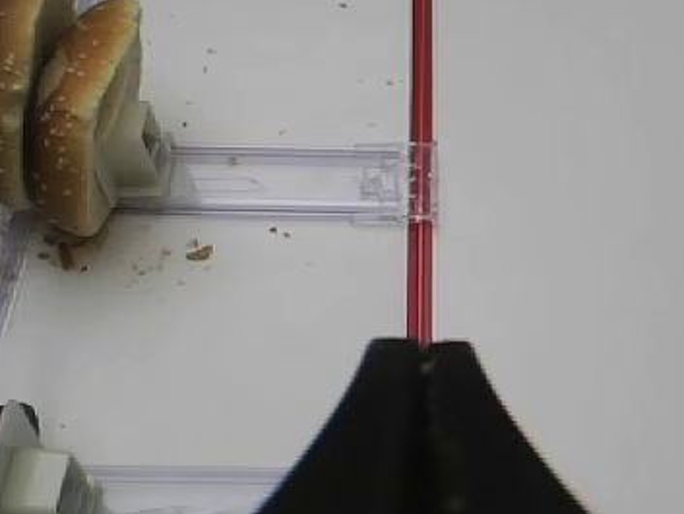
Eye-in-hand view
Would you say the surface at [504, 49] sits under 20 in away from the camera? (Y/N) Y
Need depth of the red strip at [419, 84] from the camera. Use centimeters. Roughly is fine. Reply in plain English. The red strip at [419, 84] appears at a camera distance of 39 cm.
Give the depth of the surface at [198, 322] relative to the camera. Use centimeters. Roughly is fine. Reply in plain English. The distance between the lens and the surface at [198, 322] is 33 cm.
